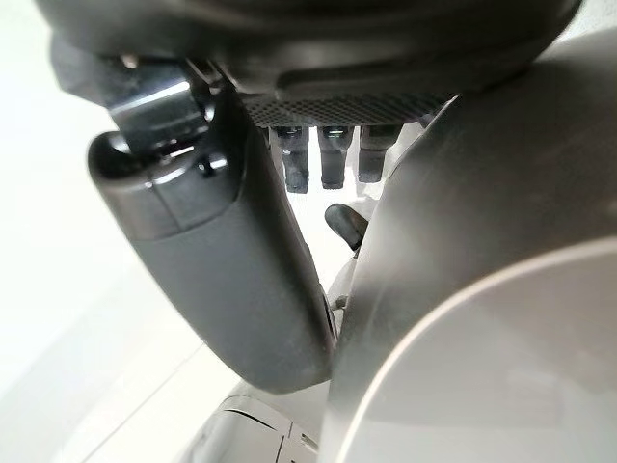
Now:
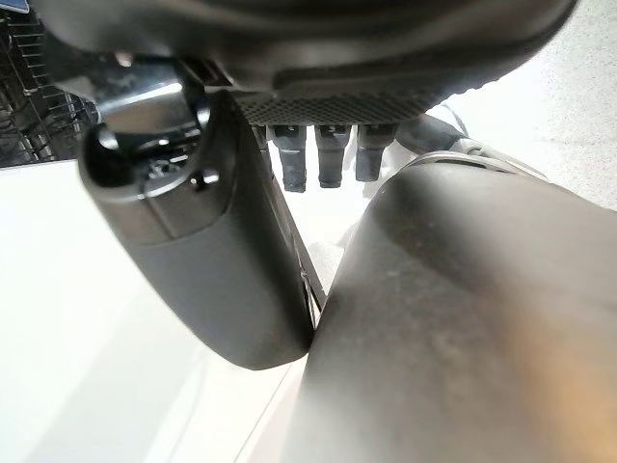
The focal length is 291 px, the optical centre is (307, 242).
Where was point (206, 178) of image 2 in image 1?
moved
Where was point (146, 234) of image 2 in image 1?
on the gripper
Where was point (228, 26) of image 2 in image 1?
on the gripper
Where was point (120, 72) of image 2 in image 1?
on the gripper
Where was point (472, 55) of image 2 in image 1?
on the gripper
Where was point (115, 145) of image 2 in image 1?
moved
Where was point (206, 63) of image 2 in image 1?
on the gripper
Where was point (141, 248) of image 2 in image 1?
on the gripper
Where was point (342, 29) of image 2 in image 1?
on the gripper
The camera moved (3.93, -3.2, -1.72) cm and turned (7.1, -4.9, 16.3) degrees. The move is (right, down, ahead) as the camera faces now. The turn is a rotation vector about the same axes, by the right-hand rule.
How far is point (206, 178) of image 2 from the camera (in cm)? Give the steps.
Match in image 1: it moved, so can't triangulate
Estimated depth: about 5.0 cm
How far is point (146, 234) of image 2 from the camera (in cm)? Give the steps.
Match in image 1: it moves with the camera, so can't triangulate
Estimated depth: about 5.3 cm
